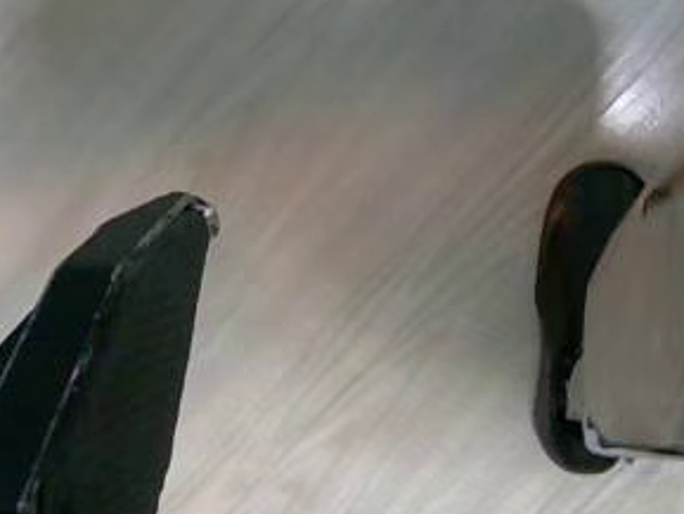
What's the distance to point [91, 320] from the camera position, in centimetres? 8.3
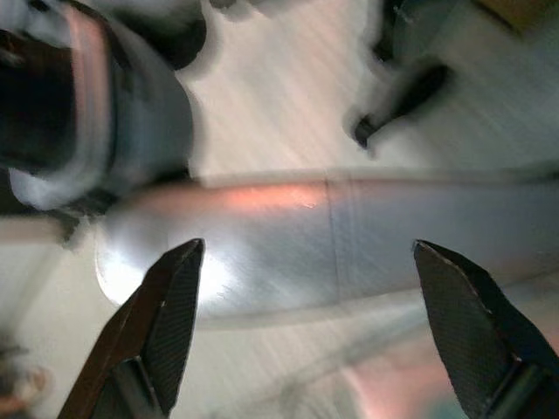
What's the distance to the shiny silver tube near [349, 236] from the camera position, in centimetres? 17.2
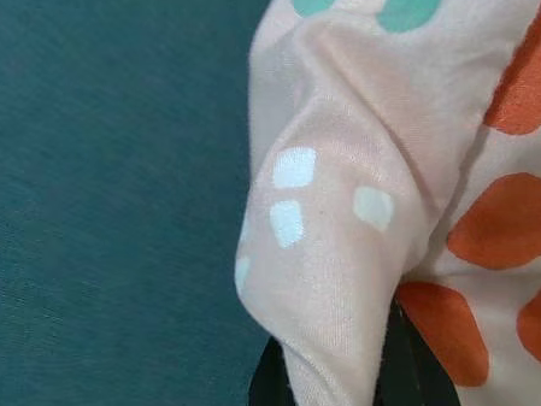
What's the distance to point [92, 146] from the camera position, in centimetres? 15.9
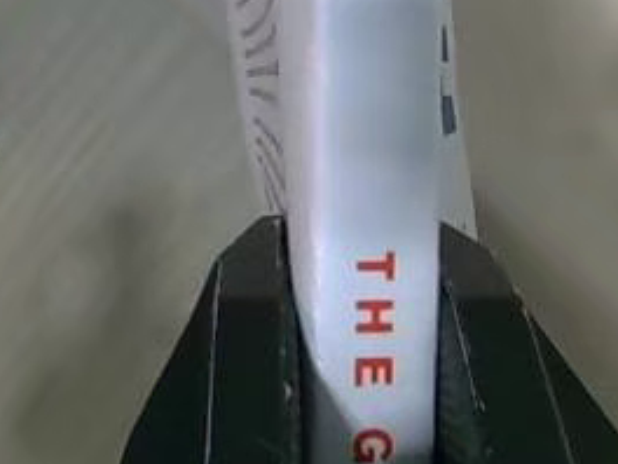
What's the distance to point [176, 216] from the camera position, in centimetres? 88.7
